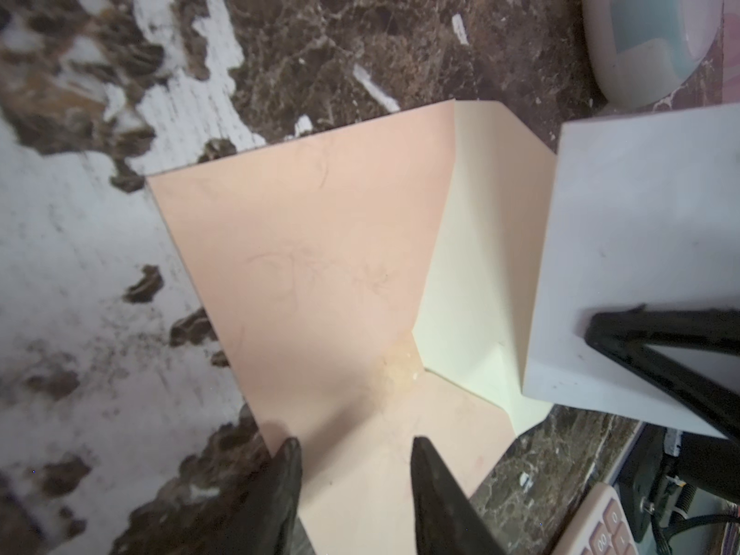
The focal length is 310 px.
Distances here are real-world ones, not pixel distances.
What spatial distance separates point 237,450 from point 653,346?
0.478ft

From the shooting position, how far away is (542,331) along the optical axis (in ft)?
0.47

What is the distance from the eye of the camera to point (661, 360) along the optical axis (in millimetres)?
119

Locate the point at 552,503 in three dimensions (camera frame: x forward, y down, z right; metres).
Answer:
(0.205, 0.135, 0.116)

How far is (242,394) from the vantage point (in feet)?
0.28

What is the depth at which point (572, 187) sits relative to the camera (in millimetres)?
111

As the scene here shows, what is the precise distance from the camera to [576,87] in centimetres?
18.5

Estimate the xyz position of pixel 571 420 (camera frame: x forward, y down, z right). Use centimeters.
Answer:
(21.3, 8.8, 13.2)

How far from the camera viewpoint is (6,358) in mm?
59

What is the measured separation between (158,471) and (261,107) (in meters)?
0.09

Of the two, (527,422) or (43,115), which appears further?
(527,422)

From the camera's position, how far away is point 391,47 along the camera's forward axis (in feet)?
0.36

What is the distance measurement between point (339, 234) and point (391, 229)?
0.02 meters

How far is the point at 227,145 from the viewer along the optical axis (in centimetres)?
8.0

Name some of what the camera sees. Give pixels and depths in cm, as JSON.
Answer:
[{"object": "letter", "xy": [667, 241], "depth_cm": 10.5}]

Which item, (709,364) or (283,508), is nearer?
(283,508)

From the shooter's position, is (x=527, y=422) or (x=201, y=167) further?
(x=527, y=422)

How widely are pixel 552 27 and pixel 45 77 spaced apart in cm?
21.1
